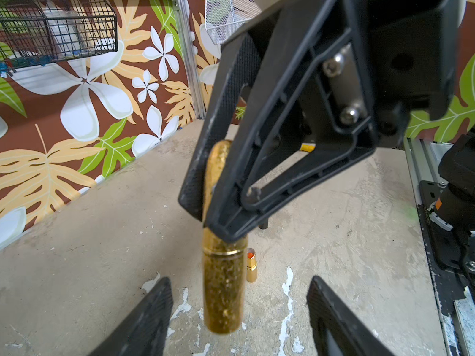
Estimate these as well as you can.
Could you work out how far sideways the hand has to go to line up with the lipstick at 223,289? Answer in a sentence.
Measured sideways from the fingers, the position of the lipstick at 223,289 is 8 mm to the left.
Tell me the distance from the camera to the lipstick at 223,289. Answer in a sentence.
From the lens, the lipstick at 223,289 is about 78 mm away.
